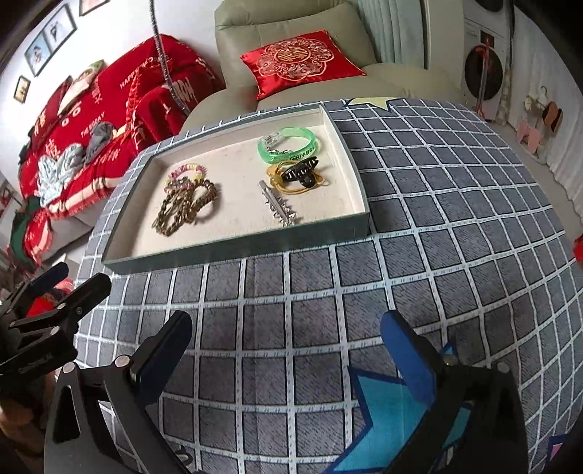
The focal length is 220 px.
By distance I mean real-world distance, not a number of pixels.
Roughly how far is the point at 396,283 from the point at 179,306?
189mm

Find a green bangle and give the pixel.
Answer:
(288, 144)

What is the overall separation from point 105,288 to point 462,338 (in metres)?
0.268

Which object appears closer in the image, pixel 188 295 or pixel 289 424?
pixel 289 424

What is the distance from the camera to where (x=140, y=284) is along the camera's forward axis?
0.213 m

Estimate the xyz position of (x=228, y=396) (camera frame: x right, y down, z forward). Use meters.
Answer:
(-0.043, 0.111, 0.139)

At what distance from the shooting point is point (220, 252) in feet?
0.618

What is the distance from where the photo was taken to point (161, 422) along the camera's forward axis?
13.0 cm

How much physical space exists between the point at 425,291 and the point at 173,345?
0.171m

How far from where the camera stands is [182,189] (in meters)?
0.260

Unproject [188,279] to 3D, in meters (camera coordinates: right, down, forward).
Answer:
(-0.093, 0.030, 0.201)

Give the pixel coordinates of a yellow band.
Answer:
(293,191)

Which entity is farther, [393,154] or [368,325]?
[393,154]

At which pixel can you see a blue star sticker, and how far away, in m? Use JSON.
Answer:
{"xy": [386, 412], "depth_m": 0.111}

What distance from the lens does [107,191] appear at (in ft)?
2.756

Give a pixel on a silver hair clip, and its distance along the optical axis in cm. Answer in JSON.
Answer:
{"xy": [279, 208], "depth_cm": 21.3}

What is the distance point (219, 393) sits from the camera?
14.1 centimetres

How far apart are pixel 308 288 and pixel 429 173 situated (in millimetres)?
191

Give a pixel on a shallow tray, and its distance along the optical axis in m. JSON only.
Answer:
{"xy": [233, 250], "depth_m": 0.187}

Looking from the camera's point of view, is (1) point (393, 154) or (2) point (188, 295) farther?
(1) point (393, 154)

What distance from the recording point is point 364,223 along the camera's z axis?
0.539 ft

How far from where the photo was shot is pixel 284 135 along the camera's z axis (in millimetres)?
283
